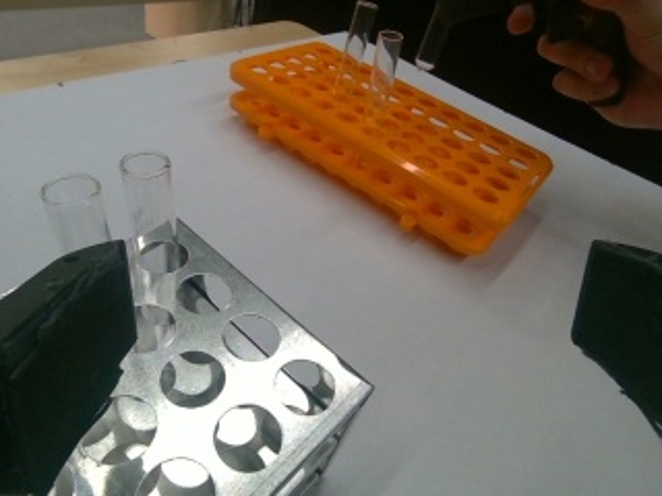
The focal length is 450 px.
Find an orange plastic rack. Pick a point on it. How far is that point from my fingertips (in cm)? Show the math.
Where the fingertips would meet: at (346, 255), depth: about 11.2 cm
Orange plastic rack: at (433, 162), depth: about 30.9 cm
Forward = object depth - fingertip depth = 30.9 - 11.2 = 19.7 cm
Right of the fingertips: about 7.8 cm
Down from the fingertips: about -6.1 cm
Straight-line distance = sqrt(forward^2 + right^2 + down^2) = sqrt(19.7^2 + 7.8^2 + (-6.1)^2) = 22.0 cm
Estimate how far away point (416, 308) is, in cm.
27.3
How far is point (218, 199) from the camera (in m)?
0.310
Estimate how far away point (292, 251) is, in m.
0.289
